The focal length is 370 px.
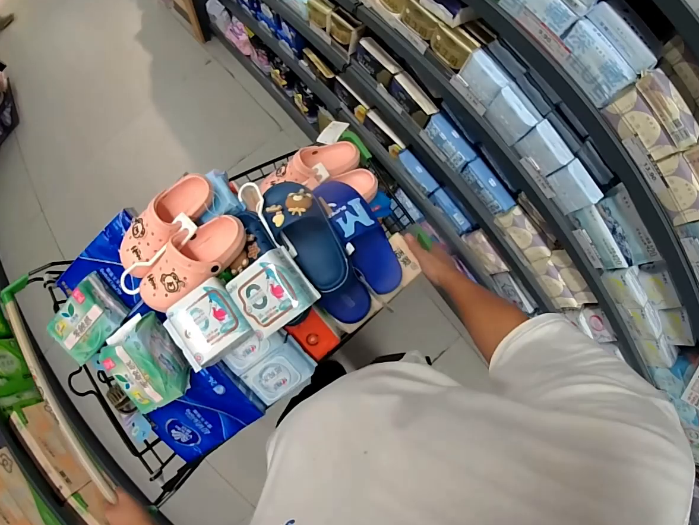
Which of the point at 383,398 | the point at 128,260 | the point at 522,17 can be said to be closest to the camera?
the point at 383,398

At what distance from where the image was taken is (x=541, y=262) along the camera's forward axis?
0.861m

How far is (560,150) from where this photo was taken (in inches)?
22.75

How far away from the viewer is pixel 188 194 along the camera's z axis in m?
0.579

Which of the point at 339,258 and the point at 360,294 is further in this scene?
the point at 360,294

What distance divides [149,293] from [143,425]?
0.237m

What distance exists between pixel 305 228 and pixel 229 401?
332mm

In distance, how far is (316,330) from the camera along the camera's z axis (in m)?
0.683

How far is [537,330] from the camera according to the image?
0.364 m

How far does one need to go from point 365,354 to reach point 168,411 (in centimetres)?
131.4

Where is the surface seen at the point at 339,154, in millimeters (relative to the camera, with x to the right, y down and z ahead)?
(-21, -225, 740)

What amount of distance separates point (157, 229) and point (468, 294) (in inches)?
19.43

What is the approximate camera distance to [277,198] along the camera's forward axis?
60.9cm

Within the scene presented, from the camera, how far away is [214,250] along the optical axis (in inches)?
22.04

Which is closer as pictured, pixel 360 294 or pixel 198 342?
pixel 198 342

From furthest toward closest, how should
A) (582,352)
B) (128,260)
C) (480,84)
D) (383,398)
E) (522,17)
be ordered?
1. (480,84)
2. (128,260)
3. (522,17)
4. (383,398)
5. (582,352)

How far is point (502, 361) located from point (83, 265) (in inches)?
27.94

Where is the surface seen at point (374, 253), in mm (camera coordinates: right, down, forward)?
(46, -17, 671)

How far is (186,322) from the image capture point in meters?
0.504

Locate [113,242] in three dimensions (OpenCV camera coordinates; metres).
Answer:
(-0.427, -0.040, 0.560)

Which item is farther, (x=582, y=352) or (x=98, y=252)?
(x=98, y=252)

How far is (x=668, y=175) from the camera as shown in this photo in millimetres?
383

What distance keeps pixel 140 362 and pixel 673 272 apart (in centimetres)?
91.6
